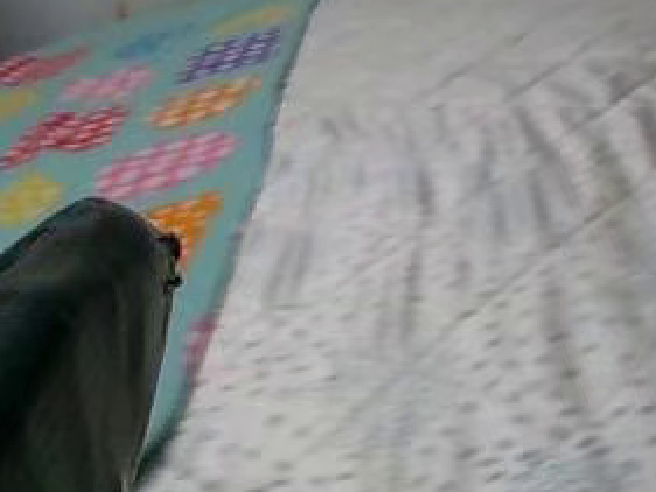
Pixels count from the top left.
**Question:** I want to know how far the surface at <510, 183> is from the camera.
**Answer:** 58.1 centimetres

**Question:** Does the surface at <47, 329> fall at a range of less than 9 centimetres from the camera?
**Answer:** yes

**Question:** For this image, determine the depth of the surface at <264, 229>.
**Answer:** 63.2 centimetres

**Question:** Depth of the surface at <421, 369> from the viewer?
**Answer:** 43.0 centimetres

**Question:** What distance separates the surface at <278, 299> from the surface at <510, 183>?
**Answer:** 16.2 centimetres

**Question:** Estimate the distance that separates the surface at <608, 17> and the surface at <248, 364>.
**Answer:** 52.7 centimetres

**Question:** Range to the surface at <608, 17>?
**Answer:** 83.2 centimetres

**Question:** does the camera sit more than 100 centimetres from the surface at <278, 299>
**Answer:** no

